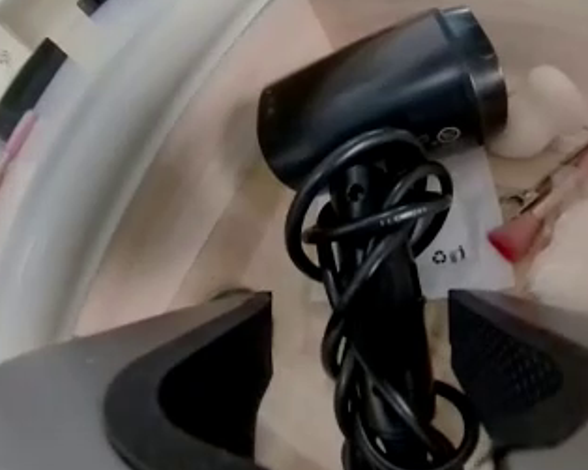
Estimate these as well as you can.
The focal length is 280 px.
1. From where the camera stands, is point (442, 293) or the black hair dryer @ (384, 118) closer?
The black hair dryer @ (384, 118)
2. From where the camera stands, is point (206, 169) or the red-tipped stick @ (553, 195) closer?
The red-tipped stick @ (553, 195)
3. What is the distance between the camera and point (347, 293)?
11.1 cm
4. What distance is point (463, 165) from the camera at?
14.5 cm
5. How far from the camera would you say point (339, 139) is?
11.7 cm
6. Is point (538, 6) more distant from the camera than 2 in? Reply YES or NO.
YES
